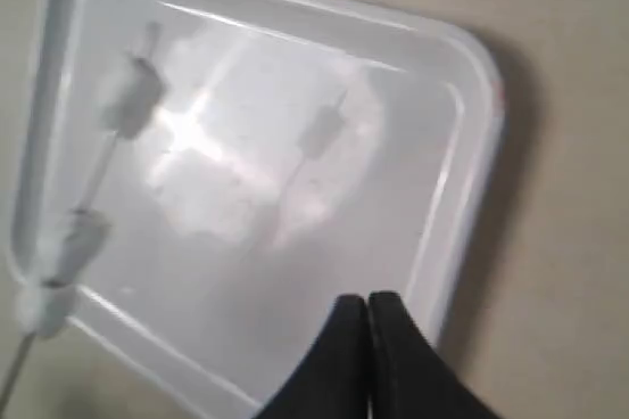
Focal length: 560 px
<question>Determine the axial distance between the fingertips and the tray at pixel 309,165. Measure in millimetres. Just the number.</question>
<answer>121</answer>
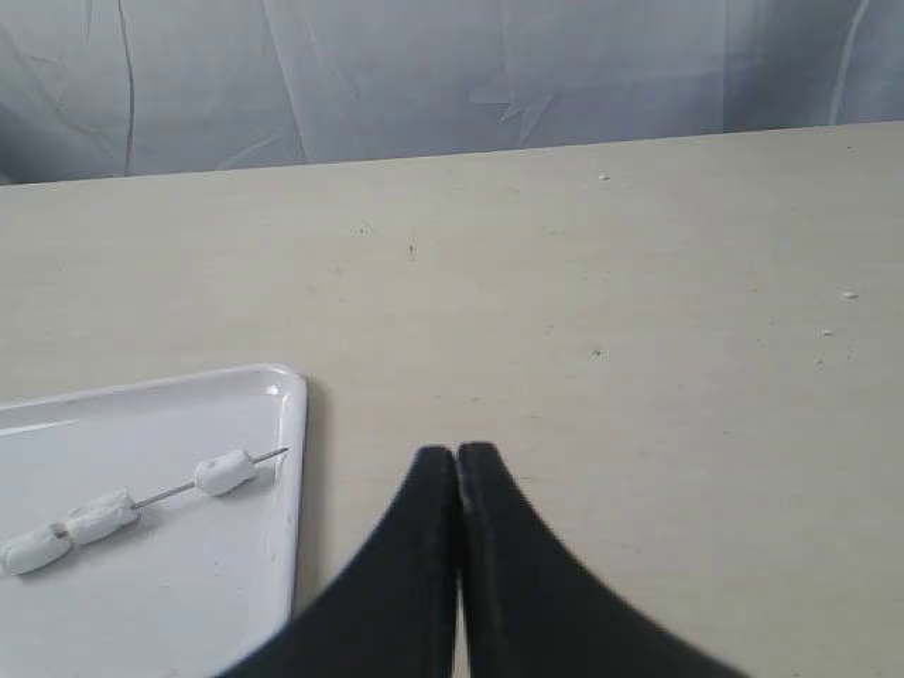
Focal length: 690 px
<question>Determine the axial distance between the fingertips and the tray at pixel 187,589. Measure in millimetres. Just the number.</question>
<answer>150</answer>
